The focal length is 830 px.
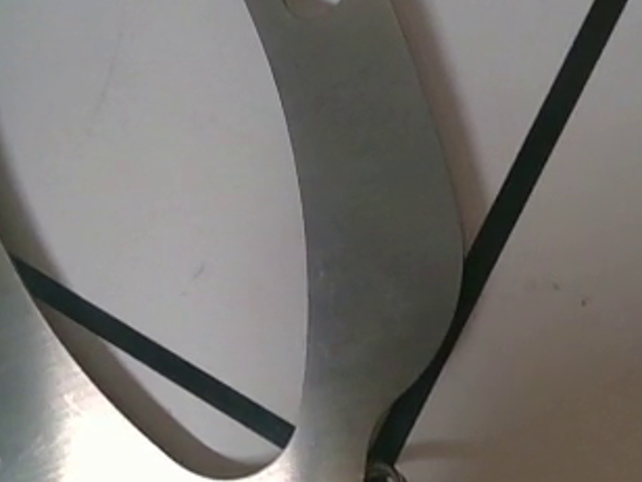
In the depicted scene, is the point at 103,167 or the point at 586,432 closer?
the point at 586,432

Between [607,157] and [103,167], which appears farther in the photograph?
[103,167]

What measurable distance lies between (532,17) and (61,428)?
0.304 feet

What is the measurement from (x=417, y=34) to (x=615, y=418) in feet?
0.188

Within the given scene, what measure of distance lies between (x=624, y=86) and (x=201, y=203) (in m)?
0.061

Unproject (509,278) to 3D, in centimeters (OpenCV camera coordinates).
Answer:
(2.5, 0.5, 10.8)

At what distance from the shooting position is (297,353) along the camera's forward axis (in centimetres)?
11.8

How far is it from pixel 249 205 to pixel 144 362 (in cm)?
2.9

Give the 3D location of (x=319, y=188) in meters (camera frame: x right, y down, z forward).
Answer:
(0.000, -0.007, 0.118)

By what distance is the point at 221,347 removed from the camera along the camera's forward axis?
4.79 inches

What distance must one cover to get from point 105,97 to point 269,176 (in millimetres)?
31

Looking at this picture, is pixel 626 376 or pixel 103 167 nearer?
pixel 626 376

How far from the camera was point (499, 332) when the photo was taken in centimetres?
10.8

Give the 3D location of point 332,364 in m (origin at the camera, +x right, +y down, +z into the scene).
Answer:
(0.002, 0.017, 0.115)

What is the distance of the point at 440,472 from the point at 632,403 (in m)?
0.027

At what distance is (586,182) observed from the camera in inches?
4.14

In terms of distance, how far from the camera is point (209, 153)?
0.124 meters

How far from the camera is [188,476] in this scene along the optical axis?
121 mm

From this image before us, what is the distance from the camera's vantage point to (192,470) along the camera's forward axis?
12.2cm

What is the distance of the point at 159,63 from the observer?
12.9 centimetres

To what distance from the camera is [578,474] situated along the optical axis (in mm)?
103
